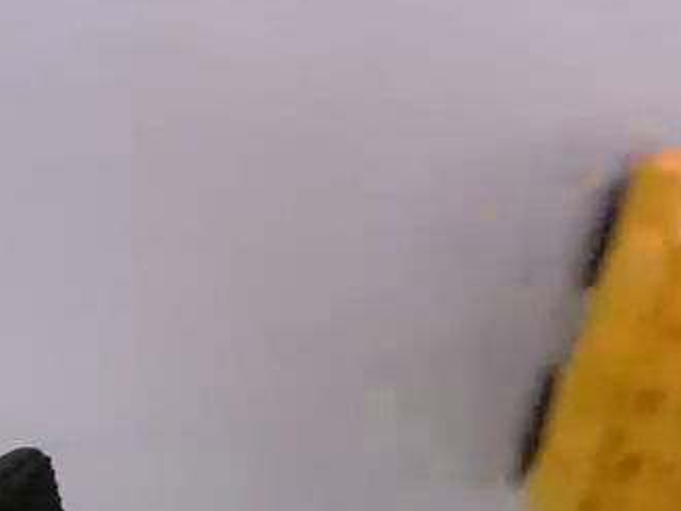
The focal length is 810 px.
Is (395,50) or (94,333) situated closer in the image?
(395,50)

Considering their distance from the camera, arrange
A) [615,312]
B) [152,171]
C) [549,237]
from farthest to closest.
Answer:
[152,171] > [549,237] > [615,312]

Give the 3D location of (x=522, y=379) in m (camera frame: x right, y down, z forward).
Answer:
(0.047, 0.031, 0.206)

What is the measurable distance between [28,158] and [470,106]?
0.121 meters

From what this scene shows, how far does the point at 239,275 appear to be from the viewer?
22.0 centimetres

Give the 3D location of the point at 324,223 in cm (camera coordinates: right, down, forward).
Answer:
(-0.4, -0.9, 21.4)

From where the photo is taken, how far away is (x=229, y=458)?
0.744ft

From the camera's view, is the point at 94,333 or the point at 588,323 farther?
the point at 94,333

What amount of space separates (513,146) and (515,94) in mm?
13

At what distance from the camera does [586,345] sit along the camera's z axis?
0.180m

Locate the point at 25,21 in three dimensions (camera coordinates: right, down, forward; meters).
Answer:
(-0.084, -0.064, 0.227)

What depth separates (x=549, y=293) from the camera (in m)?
0.202

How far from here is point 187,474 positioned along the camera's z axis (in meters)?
0.230

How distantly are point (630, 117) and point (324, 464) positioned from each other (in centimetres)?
12.0

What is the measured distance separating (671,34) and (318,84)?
0.090 meters

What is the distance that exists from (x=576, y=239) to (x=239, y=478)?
0.360 ft

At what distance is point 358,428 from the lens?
8.56 inches

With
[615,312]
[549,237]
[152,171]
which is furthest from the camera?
[152,171]

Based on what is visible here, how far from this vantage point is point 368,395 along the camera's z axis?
0.708ft

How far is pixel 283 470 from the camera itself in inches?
8.80

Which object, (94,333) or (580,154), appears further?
(94,333)

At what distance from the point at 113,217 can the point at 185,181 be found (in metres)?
0.023

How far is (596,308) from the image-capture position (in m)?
0.179
